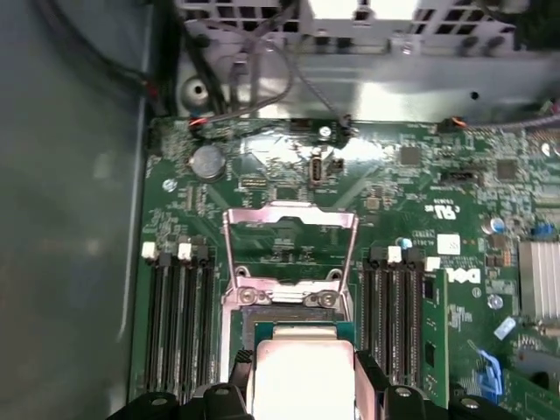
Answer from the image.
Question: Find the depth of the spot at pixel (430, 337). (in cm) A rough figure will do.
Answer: Looks like 18 cm.

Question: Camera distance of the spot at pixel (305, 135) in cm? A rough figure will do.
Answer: Somewhere near 21 cm.

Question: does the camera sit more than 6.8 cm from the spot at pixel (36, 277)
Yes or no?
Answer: Yes

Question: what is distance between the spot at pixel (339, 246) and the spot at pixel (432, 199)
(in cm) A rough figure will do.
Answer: About 6 cm, straight-line.

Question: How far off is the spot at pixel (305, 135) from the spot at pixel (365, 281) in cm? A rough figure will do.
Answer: Close to 9 cm.

